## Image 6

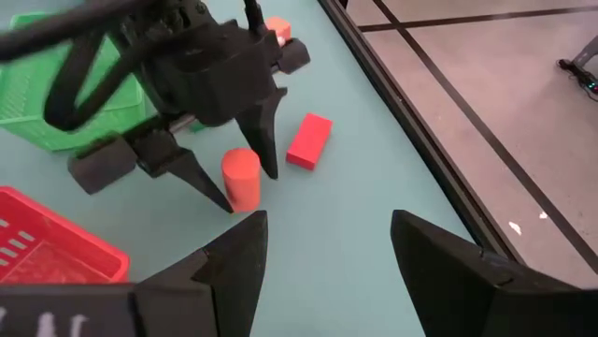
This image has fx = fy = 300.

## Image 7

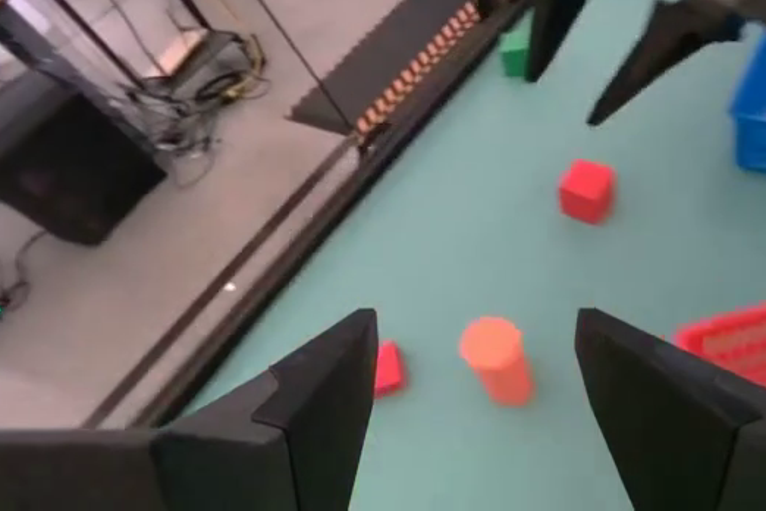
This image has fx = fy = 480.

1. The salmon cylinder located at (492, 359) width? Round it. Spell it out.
Three centimetres.
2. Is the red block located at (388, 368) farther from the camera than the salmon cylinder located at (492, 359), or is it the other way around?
The red block.
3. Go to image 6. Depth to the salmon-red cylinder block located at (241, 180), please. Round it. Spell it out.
Twenty-two centimetres.
